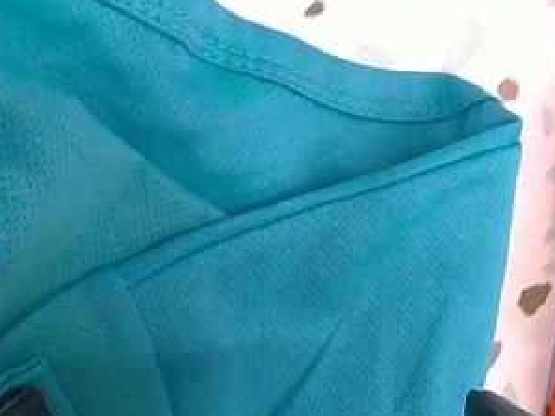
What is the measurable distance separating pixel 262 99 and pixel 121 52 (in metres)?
0.04

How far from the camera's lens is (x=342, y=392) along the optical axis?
17.1 centimetres

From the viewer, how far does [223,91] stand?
0.16 metres

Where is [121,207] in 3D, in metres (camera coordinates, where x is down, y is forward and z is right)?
(0.000, 0.146, -0.031)

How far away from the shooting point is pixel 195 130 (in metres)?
0.15

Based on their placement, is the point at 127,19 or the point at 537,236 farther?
the point at 537,236

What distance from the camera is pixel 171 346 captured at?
0.495 ft

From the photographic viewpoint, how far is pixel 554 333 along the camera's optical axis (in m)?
0.26

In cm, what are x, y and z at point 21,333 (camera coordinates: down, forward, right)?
(2.4, 13.4, -4.8)

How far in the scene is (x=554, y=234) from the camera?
0.821 feet

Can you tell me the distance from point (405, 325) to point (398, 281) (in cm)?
1.1

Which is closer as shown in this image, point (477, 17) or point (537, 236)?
point (477, 17)

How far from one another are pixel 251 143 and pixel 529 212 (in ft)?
0.39

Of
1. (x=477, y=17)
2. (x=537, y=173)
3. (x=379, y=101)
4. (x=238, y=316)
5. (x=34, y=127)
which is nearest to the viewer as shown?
(x=34, y=127)

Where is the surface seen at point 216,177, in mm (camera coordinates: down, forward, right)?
(-6, 160, -13)

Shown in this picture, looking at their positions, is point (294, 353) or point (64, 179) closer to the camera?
point (64, 179)

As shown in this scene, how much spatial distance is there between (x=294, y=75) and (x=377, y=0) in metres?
0.04

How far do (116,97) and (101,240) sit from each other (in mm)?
28

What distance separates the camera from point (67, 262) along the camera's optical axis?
5.50 inches

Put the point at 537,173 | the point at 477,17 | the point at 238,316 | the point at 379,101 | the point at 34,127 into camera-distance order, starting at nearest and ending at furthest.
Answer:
1. the point at 34,127
2. the point at 238,316
3. the point at 379,101
4. the point at 477,17
5. the point at 537,173

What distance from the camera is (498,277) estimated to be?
0.19 metres

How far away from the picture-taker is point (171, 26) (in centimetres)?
15.0

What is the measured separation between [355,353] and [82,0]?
0.10 m
